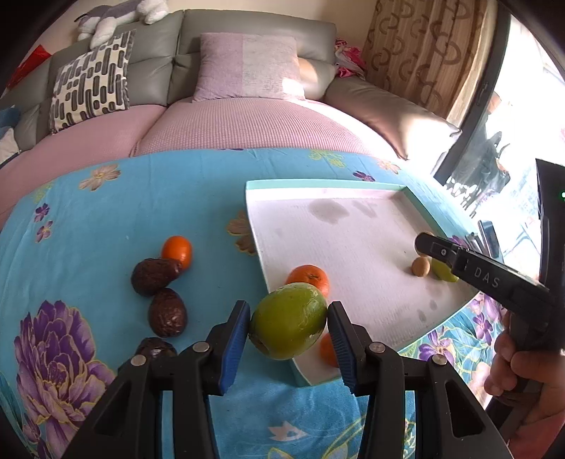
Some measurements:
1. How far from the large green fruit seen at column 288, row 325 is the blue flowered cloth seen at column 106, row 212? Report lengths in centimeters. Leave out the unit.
29.2
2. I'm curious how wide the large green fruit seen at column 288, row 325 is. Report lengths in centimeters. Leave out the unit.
4.6
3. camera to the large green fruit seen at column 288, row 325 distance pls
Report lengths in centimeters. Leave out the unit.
10.2
